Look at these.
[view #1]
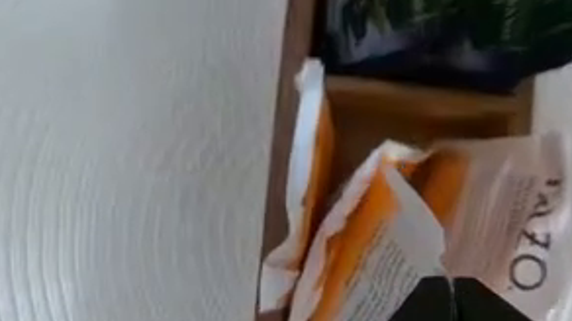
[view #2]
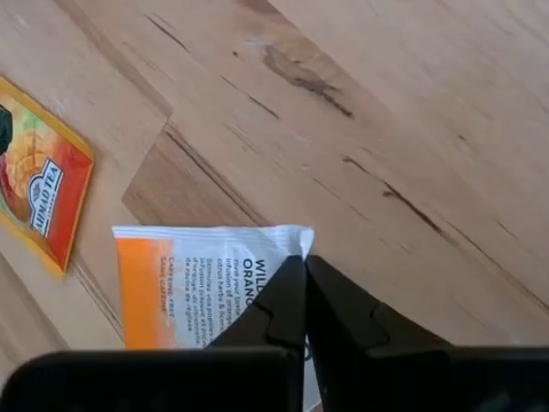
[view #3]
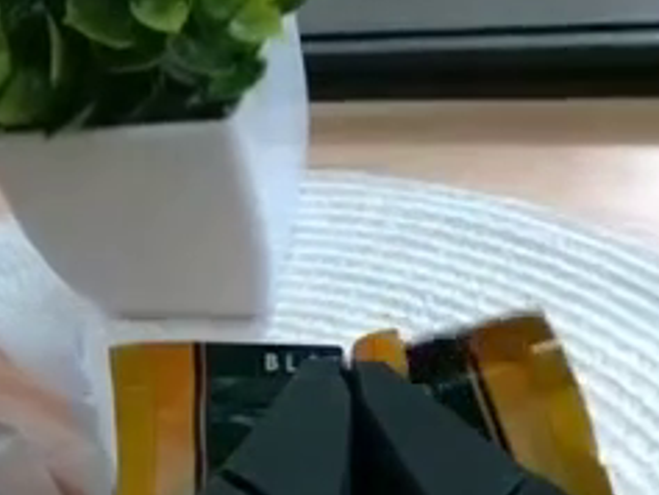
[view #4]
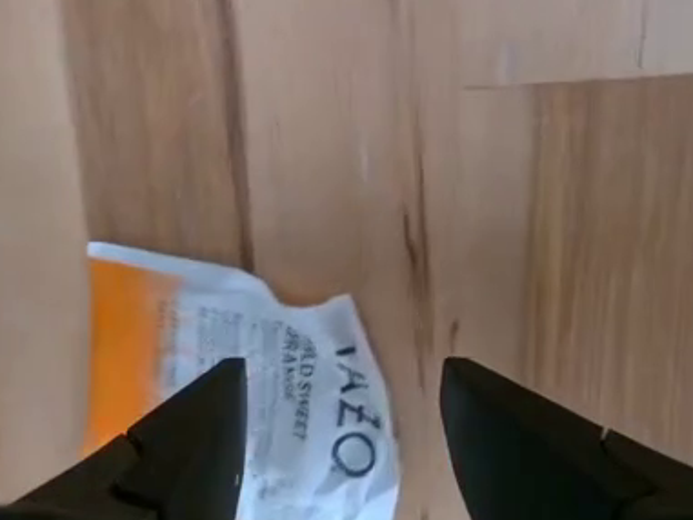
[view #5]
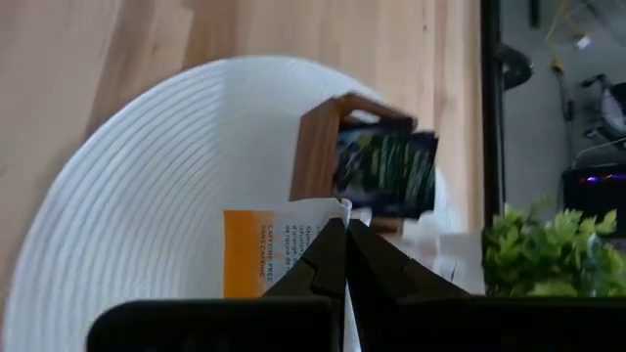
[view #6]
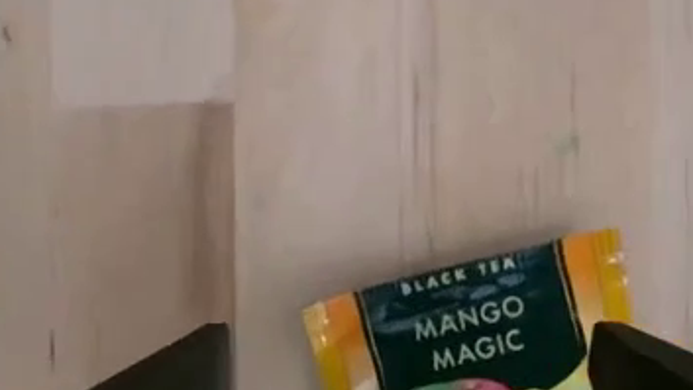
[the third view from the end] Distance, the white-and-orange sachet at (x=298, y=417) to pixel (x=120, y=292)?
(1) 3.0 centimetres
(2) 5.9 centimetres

2

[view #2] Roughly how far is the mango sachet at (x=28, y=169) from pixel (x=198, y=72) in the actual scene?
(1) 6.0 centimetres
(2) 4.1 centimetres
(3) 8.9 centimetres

3

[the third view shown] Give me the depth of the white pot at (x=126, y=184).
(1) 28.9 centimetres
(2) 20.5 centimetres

2

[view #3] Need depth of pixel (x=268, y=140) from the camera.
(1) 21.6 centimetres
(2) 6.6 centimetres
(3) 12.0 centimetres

1

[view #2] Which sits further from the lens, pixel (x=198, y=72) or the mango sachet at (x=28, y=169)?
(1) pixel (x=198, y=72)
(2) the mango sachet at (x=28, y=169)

2

